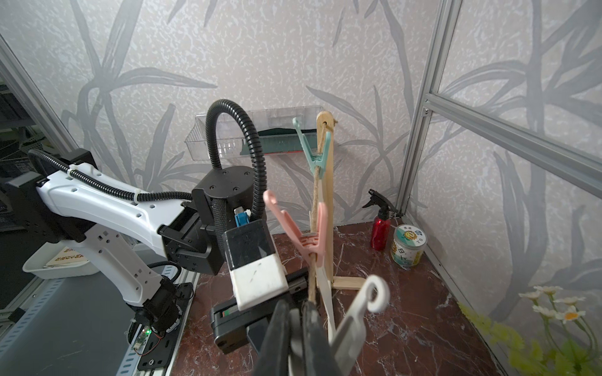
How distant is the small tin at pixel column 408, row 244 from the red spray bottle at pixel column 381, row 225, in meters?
Roughly 0.085 meters
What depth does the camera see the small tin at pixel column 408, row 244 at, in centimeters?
Roughly 58.3 centimeters
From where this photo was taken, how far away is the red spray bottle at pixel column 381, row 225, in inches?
Roughly 24.7 inches
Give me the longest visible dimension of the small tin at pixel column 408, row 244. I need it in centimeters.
Roughly 11.3 centimeters
